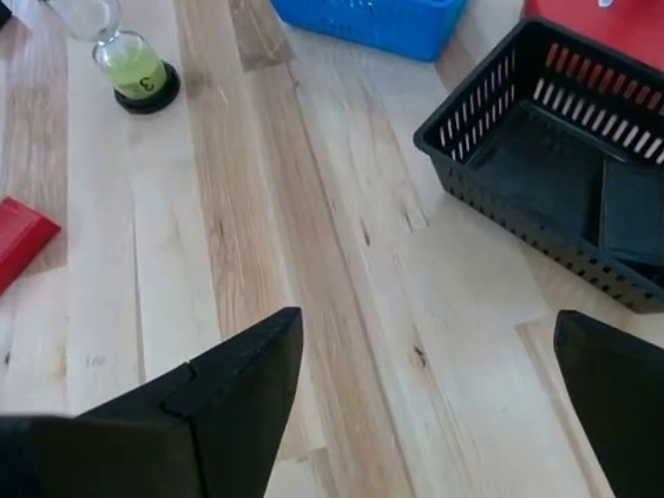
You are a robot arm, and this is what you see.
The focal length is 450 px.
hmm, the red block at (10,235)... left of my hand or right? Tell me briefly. Left, judging by the image.
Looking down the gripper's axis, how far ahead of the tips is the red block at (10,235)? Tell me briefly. 15.6 cm more.
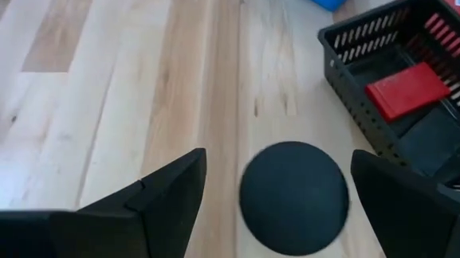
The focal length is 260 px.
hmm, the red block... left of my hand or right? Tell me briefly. Right, judging by the image.
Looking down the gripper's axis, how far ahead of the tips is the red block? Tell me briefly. 11.6 cm more.
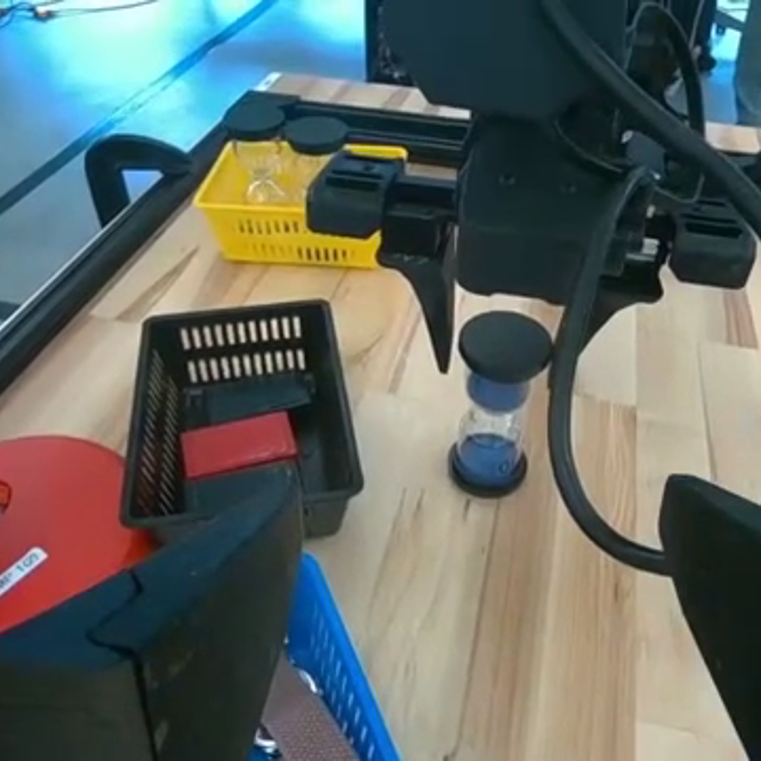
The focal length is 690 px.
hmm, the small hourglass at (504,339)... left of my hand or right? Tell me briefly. Right, judging by the image.
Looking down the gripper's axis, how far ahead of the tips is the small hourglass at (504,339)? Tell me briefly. 23.0 cm more.
